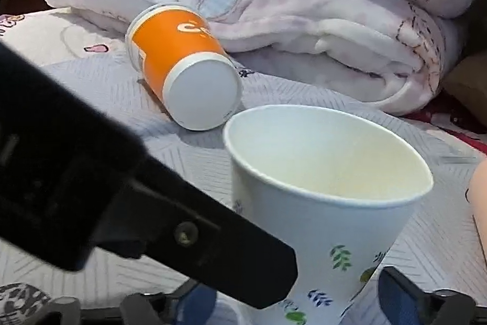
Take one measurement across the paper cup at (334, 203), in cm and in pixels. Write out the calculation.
Physical size ~ 8.2 cm
Opposite edges: (319, 106), (350, 306)
Apparent size = sqrt((350 - 319)**2 + (306 - 106)**2) = 202 px
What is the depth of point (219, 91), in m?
0.285
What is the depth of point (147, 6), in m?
0.476
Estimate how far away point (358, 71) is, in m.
0.422
